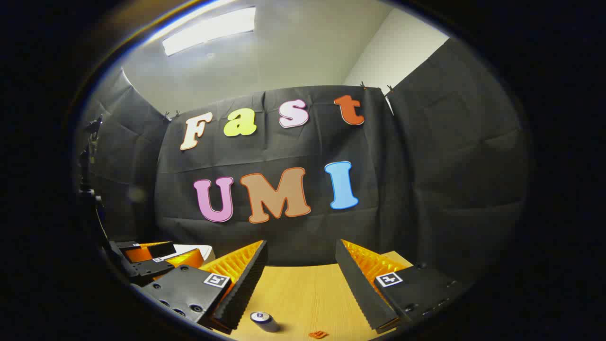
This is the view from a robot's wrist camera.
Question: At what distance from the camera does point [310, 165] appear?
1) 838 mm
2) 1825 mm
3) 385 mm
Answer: 1) 838 mm

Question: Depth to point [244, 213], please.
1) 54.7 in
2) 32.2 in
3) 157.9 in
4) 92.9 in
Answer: 2) 32.2 in

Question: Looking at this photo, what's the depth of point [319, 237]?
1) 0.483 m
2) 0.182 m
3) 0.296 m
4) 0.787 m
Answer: 4) 0.787 m

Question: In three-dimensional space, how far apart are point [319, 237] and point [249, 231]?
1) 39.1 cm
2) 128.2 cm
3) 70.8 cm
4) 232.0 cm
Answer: 1) 39.1 cm

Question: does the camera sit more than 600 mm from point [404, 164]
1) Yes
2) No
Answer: 1) Yes

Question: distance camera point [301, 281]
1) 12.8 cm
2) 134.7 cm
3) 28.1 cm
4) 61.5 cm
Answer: 4) 61.5 cm

